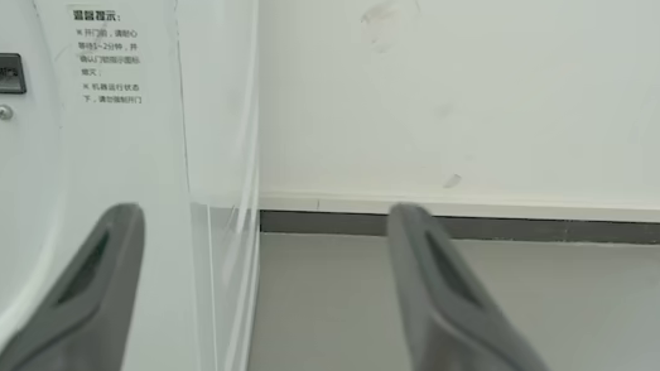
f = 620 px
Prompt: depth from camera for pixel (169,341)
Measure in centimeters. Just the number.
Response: 39

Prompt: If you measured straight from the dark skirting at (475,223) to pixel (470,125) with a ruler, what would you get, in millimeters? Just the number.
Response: 174

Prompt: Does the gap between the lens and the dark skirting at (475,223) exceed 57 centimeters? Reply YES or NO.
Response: YES

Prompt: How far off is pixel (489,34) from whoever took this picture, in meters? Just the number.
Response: 0.91

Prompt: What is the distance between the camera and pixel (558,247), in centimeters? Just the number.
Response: 107

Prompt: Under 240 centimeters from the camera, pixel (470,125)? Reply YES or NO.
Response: YES

